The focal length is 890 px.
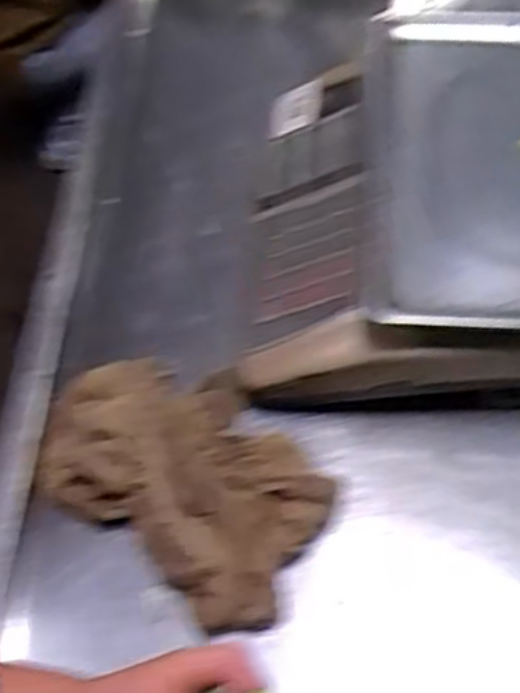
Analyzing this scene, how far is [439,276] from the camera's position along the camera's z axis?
615 millimetres

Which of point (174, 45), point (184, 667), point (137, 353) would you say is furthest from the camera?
point (174, 45)

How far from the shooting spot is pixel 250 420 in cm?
65.9

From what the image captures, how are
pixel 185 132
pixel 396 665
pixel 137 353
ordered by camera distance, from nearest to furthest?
pixel 396 665 < pixel 137 353 < pixel 185 132

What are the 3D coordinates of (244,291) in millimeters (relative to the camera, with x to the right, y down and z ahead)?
(-12, -43, 701)

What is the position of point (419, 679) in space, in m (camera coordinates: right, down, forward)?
(0.100, 0.207, 0.543)

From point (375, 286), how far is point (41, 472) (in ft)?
0.889

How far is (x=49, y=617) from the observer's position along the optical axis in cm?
59.7

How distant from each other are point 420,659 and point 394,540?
0.082m

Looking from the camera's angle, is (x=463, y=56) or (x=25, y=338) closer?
(x=25, y=338)

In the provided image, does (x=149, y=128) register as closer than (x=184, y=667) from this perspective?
No

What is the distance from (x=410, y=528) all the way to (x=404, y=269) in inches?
7.12

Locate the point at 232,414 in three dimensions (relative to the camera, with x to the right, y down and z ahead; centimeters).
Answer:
(-2.0, 5.1, 66.0)

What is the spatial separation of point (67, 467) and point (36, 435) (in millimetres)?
39

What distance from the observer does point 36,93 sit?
1.765 meters

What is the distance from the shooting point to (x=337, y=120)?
29.93 inches

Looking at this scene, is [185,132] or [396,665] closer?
[396,665]

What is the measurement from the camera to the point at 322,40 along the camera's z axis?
1.035 meters

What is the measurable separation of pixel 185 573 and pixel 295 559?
7.5cm

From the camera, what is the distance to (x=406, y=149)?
2.281ft

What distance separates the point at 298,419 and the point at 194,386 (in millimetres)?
82

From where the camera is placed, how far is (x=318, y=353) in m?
0.634

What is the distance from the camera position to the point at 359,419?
652 millimetres
